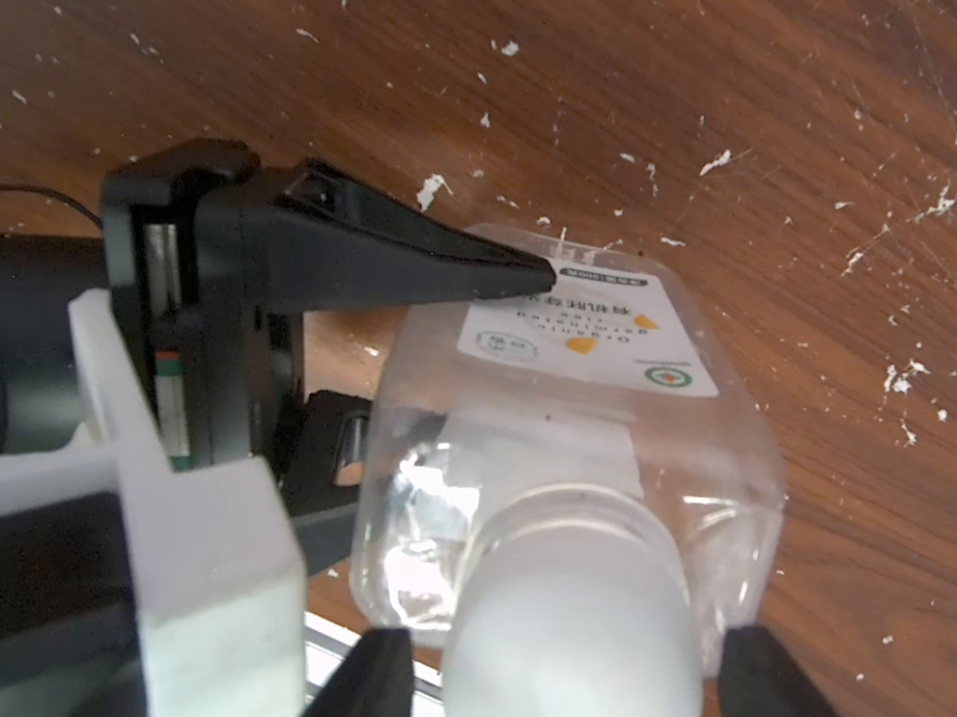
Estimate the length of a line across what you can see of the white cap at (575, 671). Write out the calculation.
True span ≈ 4.0 cm
Opposite edges: (442, 684), (698, 661)
Span in the image = √((698 − 442)² + (684 − 661)²) = 257 px
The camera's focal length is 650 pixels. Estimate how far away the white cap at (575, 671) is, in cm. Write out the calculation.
Distance from the camera = focal length × true span / span in the image = 650 × 4.0 / 257 = 10.1 cm
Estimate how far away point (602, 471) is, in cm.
12.3
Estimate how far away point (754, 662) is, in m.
0.087
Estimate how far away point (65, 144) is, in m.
0.234
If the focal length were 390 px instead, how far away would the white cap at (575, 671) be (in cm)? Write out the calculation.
Distance from the camera = focal length × true span / span in the image = 390 × 4.0 / 257 = 6.1 cm
